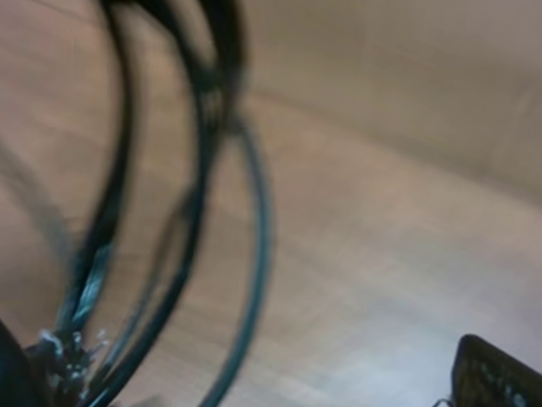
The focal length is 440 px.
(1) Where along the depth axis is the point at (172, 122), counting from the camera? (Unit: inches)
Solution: 21.9 in
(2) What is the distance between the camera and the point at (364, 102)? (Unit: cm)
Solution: 46.7 cm
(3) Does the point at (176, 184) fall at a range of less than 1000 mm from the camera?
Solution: yes
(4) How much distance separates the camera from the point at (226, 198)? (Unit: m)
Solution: 0.489 m
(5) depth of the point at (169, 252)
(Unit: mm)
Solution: 464 mm
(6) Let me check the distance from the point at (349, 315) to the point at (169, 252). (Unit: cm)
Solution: 19.5 cm
